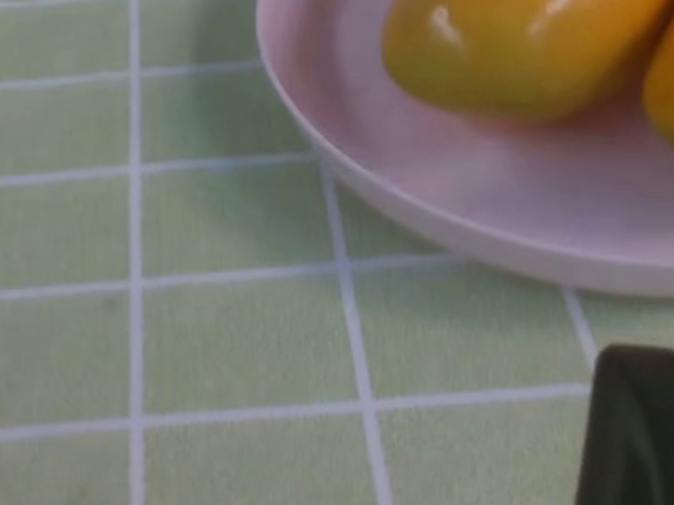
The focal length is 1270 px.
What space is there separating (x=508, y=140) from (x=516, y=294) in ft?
0.160

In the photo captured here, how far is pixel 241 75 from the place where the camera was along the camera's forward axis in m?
0.341

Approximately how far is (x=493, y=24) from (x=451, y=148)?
3.8 cm

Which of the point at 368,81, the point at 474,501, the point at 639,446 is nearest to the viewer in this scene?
the point at 639,446

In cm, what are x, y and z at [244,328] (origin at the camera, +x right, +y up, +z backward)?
(-2.0, -1.7, -27.7)

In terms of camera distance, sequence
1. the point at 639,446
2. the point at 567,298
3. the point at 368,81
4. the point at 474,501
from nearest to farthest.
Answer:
the point at 639,446
the point at 474,501
the point at 567,298
the point at 368,81

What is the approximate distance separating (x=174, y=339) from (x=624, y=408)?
0.600ft

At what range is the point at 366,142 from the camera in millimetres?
314

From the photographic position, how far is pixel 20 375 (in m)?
0.269

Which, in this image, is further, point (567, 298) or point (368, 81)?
point (368, 81)

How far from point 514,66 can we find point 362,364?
76 millimetres

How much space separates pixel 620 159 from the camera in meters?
0.312

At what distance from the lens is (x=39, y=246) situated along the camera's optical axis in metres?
0.295

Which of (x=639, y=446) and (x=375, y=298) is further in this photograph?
(x=375, y=298)

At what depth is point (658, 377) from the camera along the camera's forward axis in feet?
0.349

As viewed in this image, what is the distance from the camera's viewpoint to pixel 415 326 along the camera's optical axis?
0.278 m

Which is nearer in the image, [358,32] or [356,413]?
[356,413]

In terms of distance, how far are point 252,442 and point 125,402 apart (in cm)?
2.9

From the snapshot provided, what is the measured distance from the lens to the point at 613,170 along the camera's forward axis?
310 millimetres

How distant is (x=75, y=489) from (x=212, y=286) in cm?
5.9

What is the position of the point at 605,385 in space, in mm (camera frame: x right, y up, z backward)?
(22, -11, -110)

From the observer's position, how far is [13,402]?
0.264m

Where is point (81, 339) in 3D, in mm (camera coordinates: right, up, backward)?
(-56, -19, -276)
